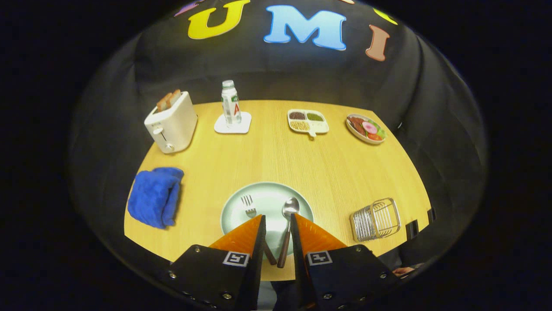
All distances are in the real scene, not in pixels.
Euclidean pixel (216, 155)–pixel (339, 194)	324 millimetres
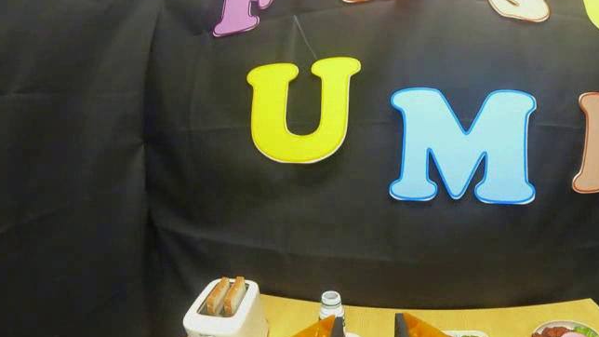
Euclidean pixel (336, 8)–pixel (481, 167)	427 millimetres
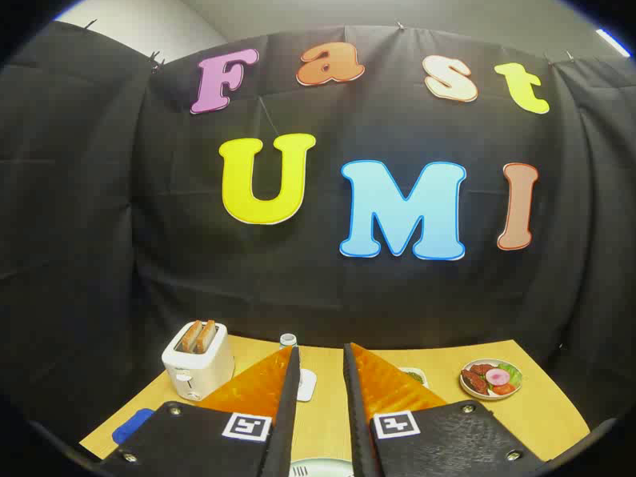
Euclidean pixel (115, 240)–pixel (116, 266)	77 millimetres
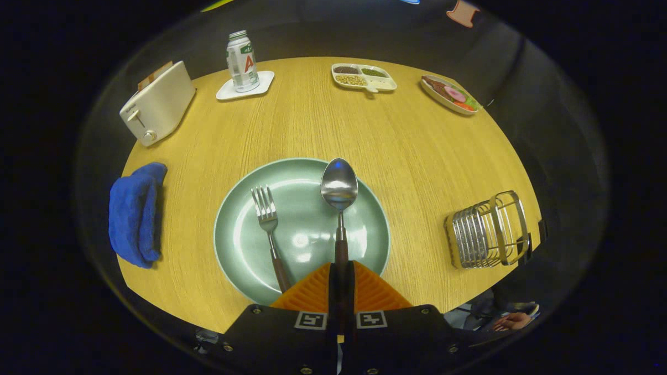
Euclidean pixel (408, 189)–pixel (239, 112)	372 millimetres
